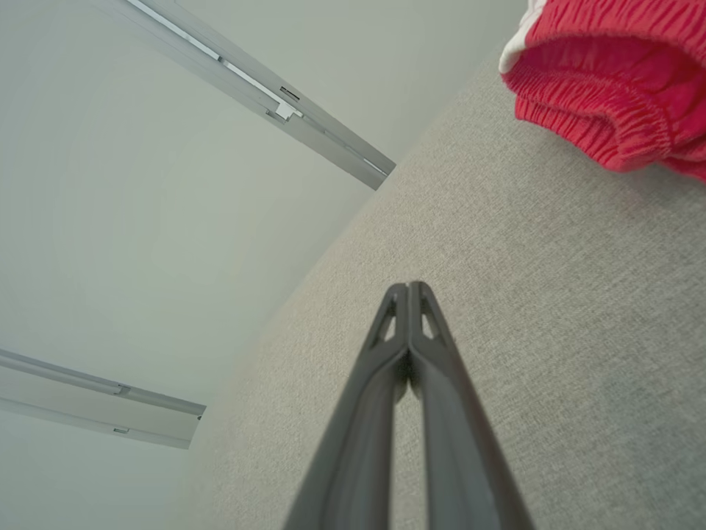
The nearer to the camera, of the spot at column 239, row 44 and the spot at column 31, row 283, is the spot at column 239, row 44.
Of the spot at column 587, row 51 and the spot at column 159, row 472, the more distant from the viewpoint is the spot at column 159, row 472.
The spot at column 407, row 101 and the spot at column 587, row 51 sit about 22.8 in from each other.
The Euclidean distance from the spot at column 31, row 283 to the spot at column 635, row 89 measures 43.7 in.
The estimated distance from the spot at column 239, row 44 to the spot at column 159, row 472 is 44.2 in.
The spot at column 635, row 89 and the spot at column 407, row 101 differ in depth, and the closer of them is the spot at column 635, row 89.
